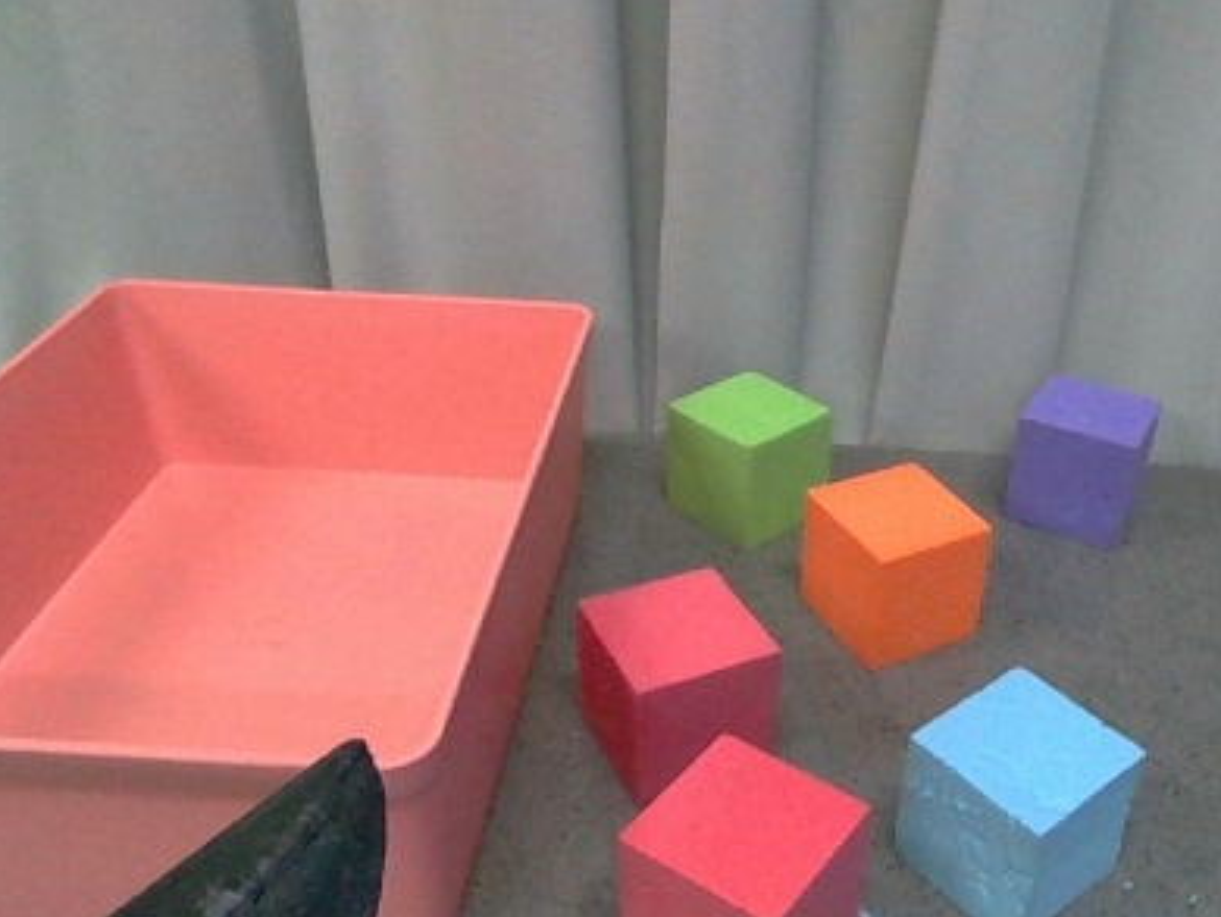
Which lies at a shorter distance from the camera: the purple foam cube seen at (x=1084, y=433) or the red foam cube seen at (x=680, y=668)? The red foam cube.
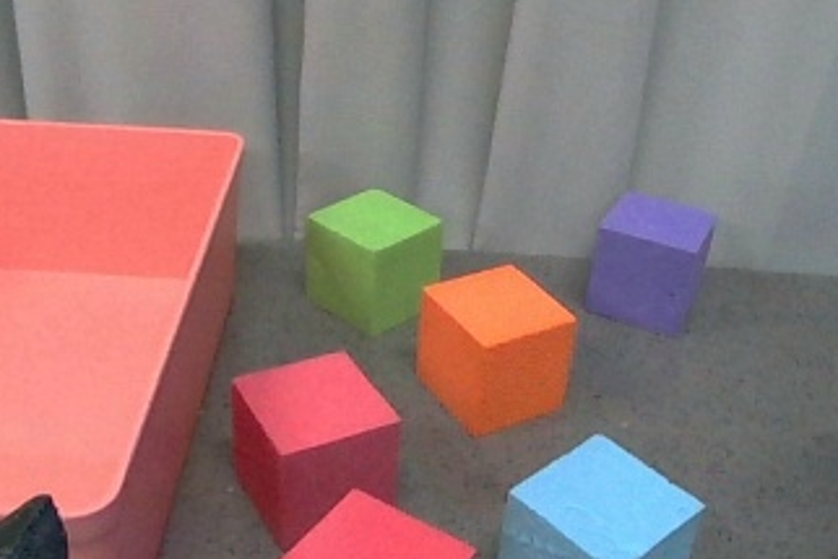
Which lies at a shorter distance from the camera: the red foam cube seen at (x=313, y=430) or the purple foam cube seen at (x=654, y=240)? The red foam cube.
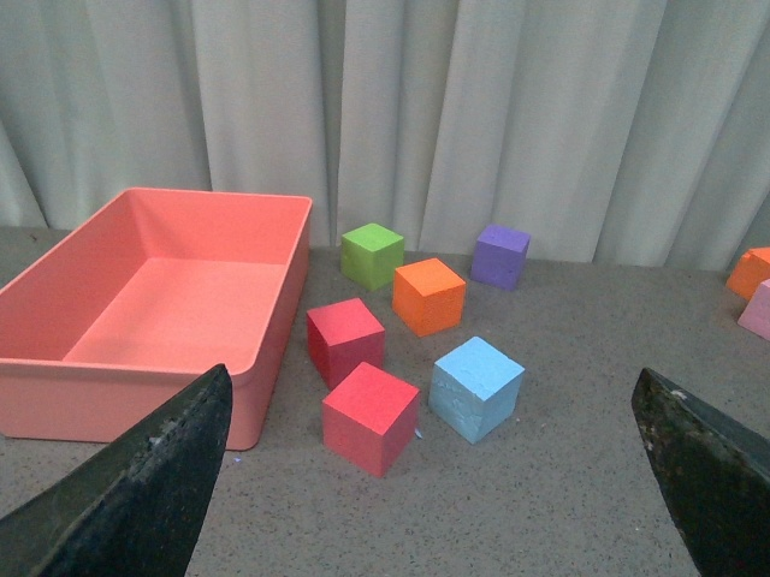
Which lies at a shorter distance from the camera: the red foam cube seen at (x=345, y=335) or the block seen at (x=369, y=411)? The block.
